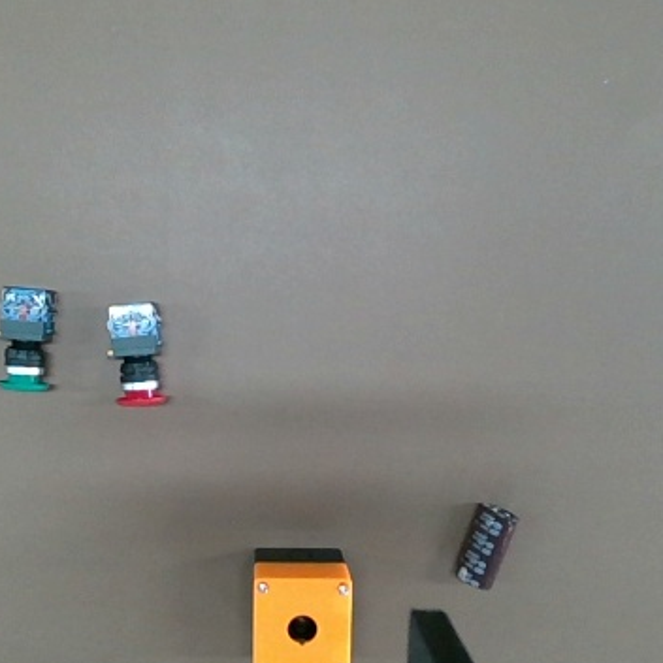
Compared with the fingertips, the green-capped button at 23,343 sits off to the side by 15.7 centimeters left.
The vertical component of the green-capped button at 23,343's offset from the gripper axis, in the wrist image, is 2.9 centimeters up.
